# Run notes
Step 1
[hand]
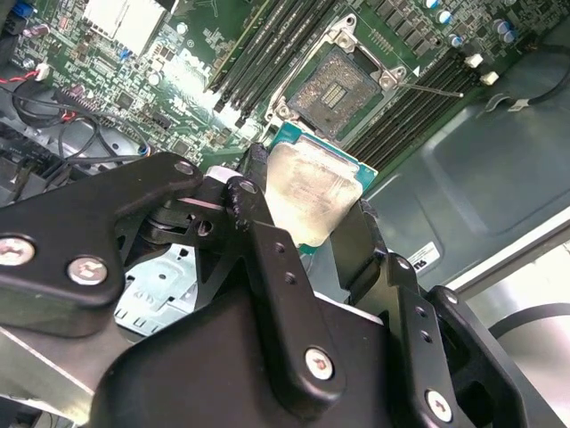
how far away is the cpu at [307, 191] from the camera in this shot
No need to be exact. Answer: The depth of the cpu at [307, 191] is 15 centimetres.
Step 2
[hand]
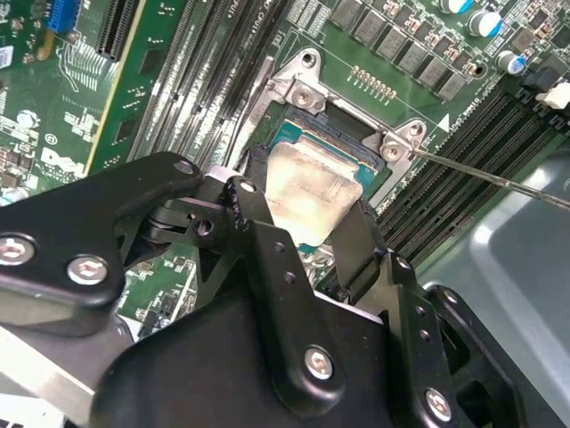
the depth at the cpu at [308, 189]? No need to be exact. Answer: Looking through the camera, the cpu at [308, 189] is about 15 centimetres away.
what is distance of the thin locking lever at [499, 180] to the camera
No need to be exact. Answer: In camera coordinates, the thin locking lever at [499, 180] has a depth of 11 centimetres.
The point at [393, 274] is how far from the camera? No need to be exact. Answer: The distance between the lens and the point at [393, 274] is 11 centimetres.
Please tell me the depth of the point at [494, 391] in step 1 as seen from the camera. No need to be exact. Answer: Measured from the camera, the point at [494, 391] in step 1 is 9 centimetres away.
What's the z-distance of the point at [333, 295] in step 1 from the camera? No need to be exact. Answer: Seen from the camera, the point at [333, 295] in step 1 lies at a depth of 29 centimetres.
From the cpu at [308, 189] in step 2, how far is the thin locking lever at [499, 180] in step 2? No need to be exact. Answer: The straight-line distance between the cpu at [308, 189] in step 2 and the thin locking lever at [499, 180] in step 2 is 7 centimetres.
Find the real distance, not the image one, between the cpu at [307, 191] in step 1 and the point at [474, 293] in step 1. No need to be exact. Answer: The distance of the cpu at [307, 191] in step 1 from the point at [474, 293] in step 1 is about 13 centimetres.
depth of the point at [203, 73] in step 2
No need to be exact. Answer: The camera sees the point at [203, 73] in step 2 at a depth of 14 centimetres.
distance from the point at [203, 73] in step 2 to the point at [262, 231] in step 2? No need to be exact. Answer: The Euclidean distance from the point at [203, 73] in step 2 to the point at [262, 231] in step 2 measures 8 centimetres.
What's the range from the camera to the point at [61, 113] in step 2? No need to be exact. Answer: The distance between the lens and the point at [61, 113] in step 2 is 15 centimetres.
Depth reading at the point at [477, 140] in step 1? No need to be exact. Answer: The z-distance from the camera to the point at [477, 140] in step 1 is 27 centimetres.
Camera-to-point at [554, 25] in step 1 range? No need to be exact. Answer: The distance from the camera to the point at [554, 25] in step 1 is 25 centimetres.
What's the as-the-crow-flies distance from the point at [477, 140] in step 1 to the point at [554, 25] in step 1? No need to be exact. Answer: As the crow flies, the point at [477, 140] in step 1 to the point at [554, 25] in step 1 is 10 centimetres.
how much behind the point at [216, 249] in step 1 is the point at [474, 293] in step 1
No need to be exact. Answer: The front-to-back separation from the point at [216, 249] in step 1 back to the point at [474, 293] in step 1 is 9 centimetres.
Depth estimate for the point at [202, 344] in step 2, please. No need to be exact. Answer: From the lens, the point at [202, 344] in step 2 is about 6 centimetres away.
